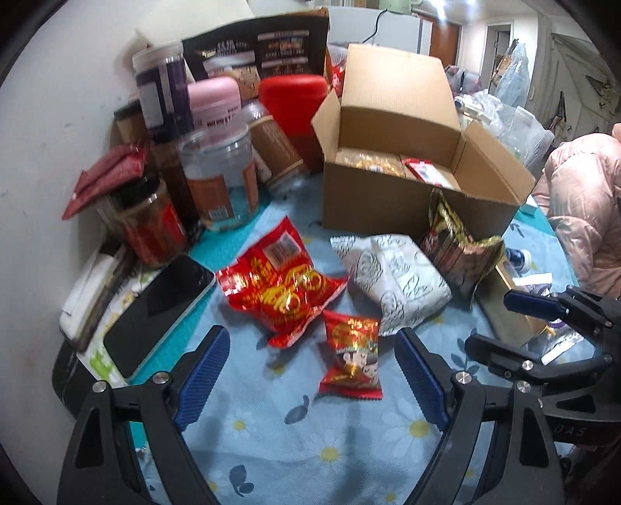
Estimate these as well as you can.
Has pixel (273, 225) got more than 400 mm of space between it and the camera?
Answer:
no
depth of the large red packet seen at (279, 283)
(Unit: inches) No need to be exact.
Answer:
roughly 8 in
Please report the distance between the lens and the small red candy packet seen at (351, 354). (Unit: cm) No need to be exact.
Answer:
roughly 16 cm
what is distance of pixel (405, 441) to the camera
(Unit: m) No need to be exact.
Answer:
roughly 0.13 m
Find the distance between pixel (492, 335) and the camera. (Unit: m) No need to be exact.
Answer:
roughly 0.18 m
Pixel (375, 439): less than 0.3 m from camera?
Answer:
yes
